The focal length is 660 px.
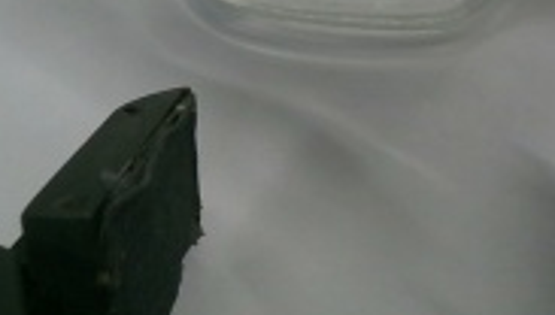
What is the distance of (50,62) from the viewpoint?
142mm

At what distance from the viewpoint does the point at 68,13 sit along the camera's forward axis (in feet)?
0.481

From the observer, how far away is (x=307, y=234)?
116mm

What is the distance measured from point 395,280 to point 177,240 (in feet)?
0.138

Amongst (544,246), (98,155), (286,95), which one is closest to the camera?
(98,155)

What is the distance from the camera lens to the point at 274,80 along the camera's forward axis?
131 mm

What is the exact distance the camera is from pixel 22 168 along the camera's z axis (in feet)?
0.431

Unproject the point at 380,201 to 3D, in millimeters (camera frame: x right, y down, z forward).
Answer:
(18, 8, 116)

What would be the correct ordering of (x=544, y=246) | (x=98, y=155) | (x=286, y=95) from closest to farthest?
(x=98, y=155) < (x=544, y=246) < (x=286, y=95)

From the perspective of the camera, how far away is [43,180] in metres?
0.130

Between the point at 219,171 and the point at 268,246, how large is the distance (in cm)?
1.8

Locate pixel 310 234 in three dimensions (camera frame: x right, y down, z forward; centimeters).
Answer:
(0.6, 1.3, 11.6)

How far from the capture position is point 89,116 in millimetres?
134

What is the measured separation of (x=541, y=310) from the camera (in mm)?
104

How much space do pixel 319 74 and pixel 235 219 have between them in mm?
33

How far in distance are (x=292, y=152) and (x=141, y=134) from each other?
4.8cm

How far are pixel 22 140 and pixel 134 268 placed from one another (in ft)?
0.243

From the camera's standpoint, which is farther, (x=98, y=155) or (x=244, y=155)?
(x=244, y=155)

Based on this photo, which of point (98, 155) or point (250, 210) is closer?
point (98, 155)

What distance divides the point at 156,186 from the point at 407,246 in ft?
0.170

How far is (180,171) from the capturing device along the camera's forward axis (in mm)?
85

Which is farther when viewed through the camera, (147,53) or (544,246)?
(147,53)

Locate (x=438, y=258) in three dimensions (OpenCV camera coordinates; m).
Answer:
(0.027, 0.017, 0.110)
